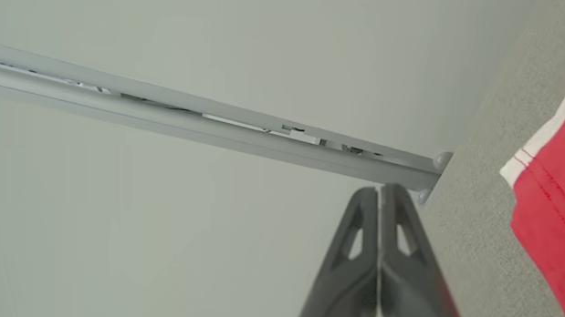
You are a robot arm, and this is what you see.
Camera-wise, the surface at <375, 89> or the surface at <144, 224>, which is closer? surface at <375, 89>
Give me the direct distance from the surface at <221, 94> to the surface at <20, 124>. I need it in mm. No need to be exact. 262
What's the range from the camera to the surface at <20, 124> in mm? No need to be exact. 650
distance camera the surface at <309, 143>
I need it in mm. No need to be exact. 624
From the camera, how far is the surface at <118, 84> in mm? No need to be exact. 607
Give me the range from the camera to the surface at <60, 256>. I need it in mm. No need to be exact. 820
